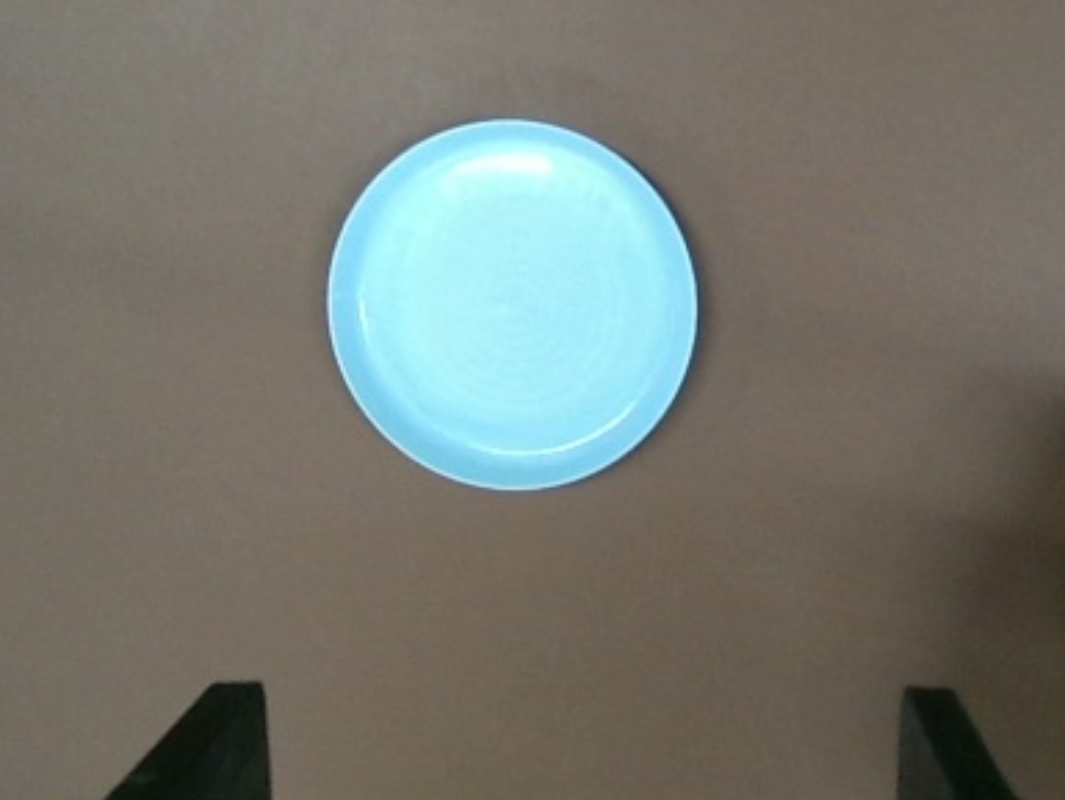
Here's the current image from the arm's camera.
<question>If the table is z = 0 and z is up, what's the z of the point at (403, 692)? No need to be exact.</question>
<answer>around 0 cm</answer>
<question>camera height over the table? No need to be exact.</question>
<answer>around 55 cm</answer>
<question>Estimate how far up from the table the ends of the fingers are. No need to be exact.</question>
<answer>around 39 cm</answer>
